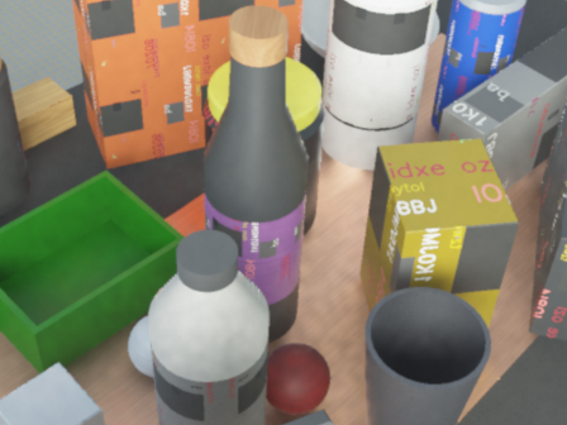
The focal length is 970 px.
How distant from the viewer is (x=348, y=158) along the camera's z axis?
75.1cm

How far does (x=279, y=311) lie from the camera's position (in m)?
0.62

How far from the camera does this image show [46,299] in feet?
2.13

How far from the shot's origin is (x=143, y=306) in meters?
0.64

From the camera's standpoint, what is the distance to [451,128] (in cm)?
67.6

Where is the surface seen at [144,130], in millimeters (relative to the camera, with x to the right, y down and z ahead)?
(-104, -62, 732)

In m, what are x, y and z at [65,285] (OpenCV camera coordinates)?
(-0.147, 0.049, 0.659)

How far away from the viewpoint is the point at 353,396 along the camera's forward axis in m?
0.61

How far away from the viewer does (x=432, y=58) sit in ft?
2.82

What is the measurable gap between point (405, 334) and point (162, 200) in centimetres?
24.4

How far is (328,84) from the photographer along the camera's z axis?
2.377ft

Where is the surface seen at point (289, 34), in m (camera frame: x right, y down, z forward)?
(0.004, -0.133, 0.719)

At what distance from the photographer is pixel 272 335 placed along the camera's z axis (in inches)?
24.82
